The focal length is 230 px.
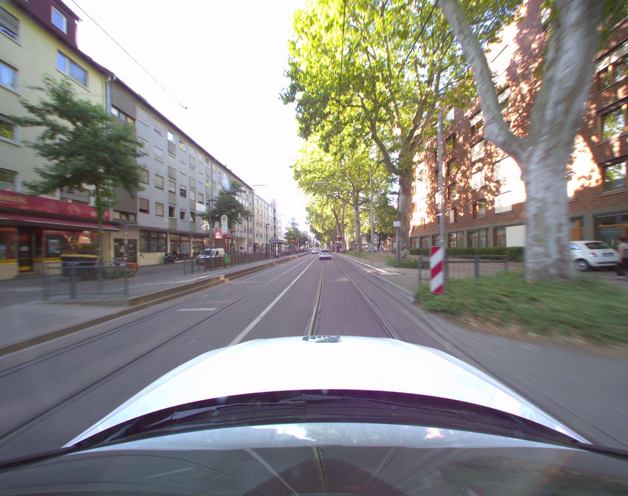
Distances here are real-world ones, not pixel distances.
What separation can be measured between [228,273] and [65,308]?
6849 millimetres

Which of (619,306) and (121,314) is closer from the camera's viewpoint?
(619,306)

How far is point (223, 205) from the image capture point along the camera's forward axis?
28428 mm

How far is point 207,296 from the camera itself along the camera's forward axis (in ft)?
25.9

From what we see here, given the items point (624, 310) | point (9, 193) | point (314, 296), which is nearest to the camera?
point (624, 310)

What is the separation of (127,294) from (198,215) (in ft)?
75.3

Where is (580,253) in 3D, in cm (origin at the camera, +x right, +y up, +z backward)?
(1290, -36, -1158)

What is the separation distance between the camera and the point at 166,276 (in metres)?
13.0

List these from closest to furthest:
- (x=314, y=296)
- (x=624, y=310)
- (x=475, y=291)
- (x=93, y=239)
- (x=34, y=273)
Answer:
(x=624, y=310), (x=475, y=291), (x=314, y=296), (x=34, y=273), (x=93, y=239)

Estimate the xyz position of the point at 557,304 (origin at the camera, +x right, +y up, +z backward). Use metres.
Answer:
(4.10, -0.97, -4.02)

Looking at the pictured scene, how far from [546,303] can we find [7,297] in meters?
15.1

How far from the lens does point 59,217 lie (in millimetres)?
13984

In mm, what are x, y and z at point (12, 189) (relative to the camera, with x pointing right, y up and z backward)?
(-16573, 3030, -12715)

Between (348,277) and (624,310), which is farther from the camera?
(348,277)

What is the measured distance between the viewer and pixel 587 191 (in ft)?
47.8

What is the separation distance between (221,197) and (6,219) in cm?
1829

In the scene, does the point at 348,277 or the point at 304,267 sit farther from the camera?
the point at 304,267

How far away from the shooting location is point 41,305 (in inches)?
225

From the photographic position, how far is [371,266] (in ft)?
47.3

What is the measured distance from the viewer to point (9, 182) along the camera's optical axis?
13252 mm

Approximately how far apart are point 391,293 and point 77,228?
745 inches

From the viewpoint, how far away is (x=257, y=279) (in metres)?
11.9

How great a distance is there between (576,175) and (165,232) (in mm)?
33928
